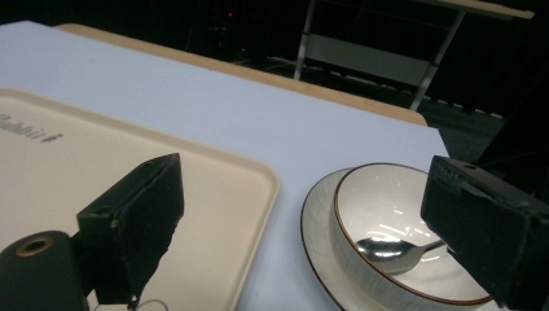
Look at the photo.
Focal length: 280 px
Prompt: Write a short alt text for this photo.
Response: Gripper above a tray and tableware

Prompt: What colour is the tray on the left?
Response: Beige

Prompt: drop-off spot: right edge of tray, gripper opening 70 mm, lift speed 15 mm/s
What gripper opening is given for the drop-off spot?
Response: 70 mm

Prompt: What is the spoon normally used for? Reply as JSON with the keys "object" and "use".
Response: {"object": "spoon", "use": "eating or stirring food"}

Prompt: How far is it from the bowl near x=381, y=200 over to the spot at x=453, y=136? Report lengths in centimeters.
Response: 183 centimetres.

